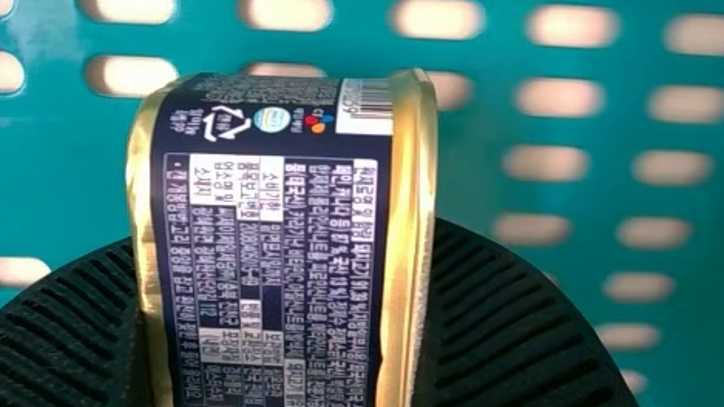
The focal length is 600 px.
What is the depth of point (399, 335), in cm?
10.0
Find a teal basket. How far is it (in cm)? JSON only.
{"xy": [618, 33], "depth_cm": 15.8}
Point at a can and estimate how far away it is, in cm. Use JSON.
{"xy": [281, 191], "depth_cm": 9.3}
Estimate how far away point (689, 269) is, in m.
0.186
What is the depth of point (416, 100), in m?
0.094
